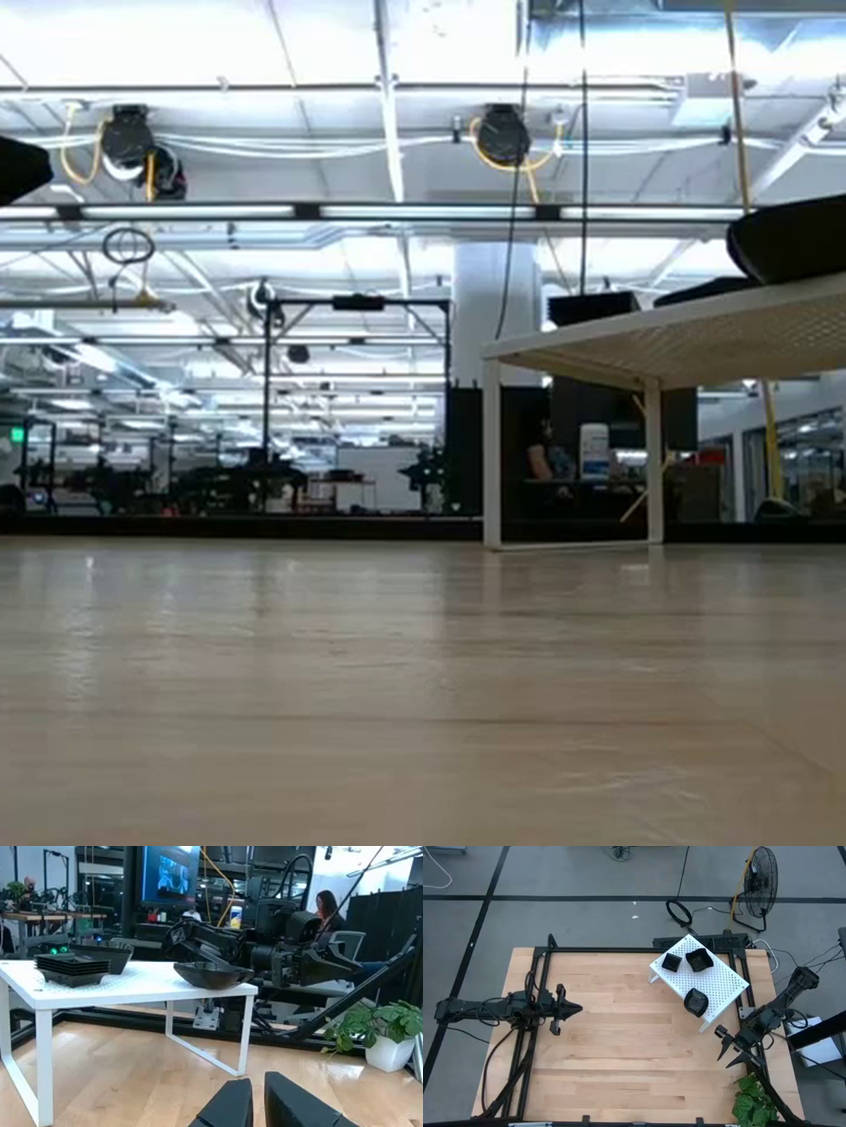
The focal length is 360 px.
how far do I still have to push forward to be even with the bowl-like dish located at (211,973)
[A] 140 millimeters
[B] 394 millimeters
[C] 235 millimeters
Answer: B
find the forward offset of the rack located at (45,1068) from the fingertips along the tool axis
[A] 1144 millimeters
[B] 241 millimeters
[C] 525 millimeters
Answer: B
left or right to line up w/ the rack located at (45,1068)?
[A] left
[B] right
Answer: A
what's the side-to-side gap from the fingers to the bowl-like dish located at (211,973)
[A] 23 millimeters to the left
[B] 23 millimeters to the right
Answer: A
